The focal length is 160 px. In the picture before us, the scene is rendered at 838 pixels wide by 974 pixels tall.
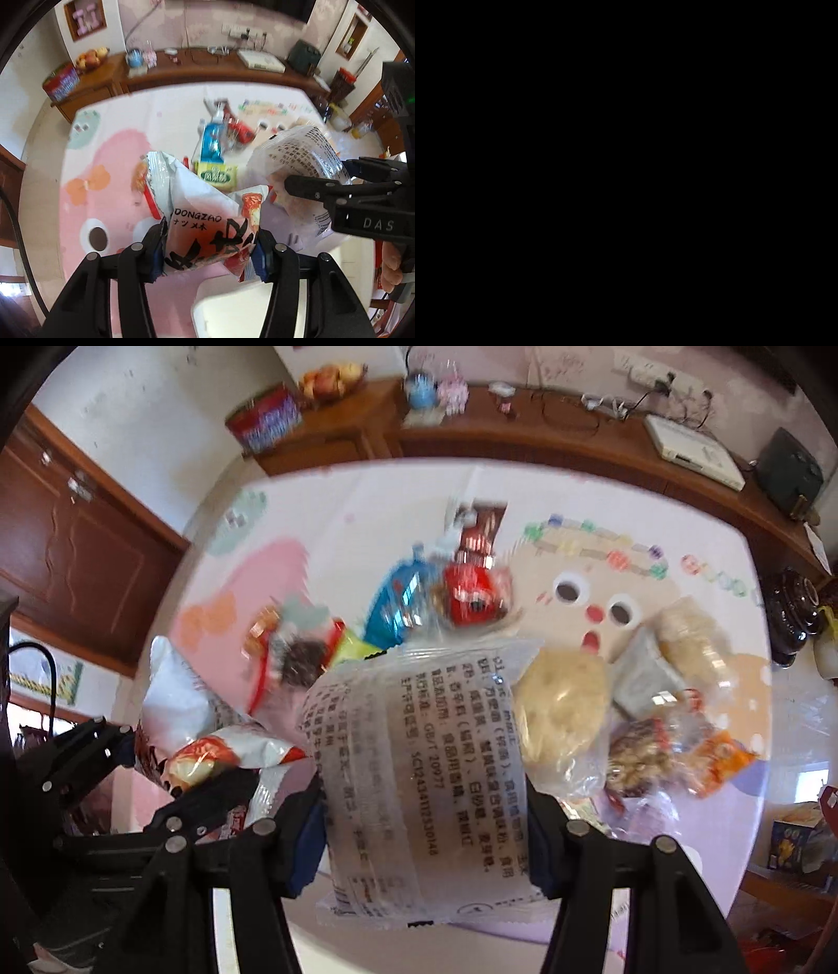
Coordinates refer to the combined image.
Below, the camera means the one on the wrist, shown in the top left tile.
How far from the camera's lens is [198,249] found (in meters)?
0.083

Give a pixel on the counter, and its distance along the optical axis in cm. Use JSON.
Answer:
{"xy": [109, 122], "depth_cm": 28.6}

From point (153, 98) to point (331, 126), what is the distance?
1.835 meters

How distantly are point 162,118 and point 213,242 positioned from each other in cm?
27.6

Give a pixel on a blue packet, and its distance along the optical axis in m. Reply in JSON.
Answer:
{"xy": [211, 142], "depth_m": 0.257}

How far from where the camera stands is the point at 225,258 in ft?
0.287

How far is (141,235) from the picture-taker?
0.711 ft

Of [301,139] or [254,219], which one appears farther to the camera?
[301,139]

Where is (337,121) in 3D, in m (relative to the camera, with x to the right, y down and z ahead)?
(1.394, -0.583, 1.202)

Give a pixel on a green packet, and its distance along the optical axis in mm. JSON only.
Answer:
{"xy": [217, 175], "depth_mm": 241}

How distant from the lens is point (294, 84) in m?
0.963

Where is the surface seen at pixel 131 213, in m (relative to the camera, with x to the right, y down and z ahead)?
(-0.119, 0.058, 0.227)

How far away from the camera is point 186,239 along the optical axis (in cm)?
8.4

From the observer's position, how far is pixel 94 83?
1.987 feet

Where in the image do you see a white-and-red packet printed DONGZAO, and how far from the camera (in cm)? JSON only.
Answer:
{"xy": [208, 223], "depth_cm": 8.4}

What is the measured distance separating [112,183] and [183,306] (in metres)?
0.233

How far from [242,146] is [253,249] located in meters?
0.222

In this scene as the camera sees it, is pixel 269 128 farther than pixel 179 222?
Yes

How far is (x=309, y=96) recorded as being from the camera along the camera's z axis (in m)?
0.999

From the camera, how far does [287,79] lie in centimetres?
91.9

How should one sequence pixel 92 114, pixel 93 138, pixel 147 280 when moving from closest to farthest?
pixel 147 280, pixel 93 138, pixel 92 114
